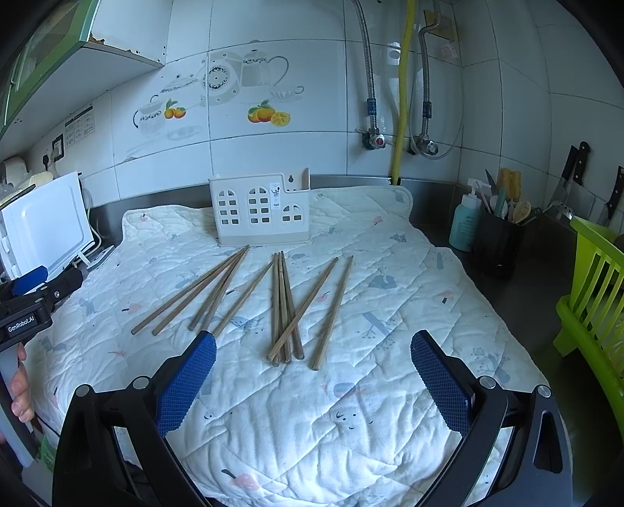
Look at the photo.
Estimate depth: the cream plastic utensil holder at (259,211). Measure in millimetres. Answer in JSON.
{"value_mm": 441}
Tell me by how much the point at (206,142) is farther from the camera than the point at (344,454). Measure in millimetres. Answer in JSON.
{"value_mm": 348}
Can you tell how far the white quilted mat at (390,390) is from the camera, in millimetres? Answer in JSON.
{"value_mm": 196}
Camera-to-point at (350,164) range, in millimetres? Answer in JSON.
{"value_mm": 544}
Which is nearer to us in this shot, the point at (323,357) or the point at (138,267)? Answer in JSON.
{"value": "point at (323,357)"}
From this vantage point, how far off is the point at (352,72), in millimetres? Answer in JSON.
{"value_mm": 425}
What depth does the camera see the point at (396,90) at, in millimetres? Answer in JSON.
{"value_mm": 444}
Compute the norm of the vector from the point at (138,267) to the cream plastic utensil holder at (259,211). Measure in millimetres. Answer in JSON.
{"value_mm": 284}
